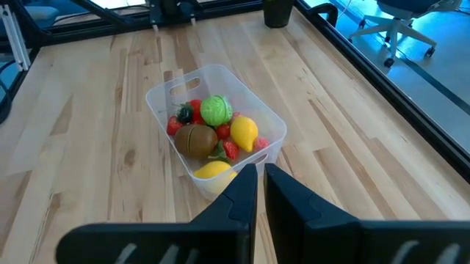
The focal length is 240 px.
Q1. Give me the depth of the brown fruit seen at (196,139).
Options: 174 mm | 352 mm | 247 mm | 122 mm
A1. 352 mm

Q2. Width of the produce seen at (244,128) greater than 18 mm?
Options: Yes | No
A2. Yes

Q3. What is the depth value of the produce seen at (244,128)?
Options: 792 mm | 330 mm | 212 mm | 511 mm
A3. 330 mm

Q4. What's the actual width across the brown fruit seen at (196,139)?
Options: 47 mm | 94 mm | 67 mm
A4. 67 mm

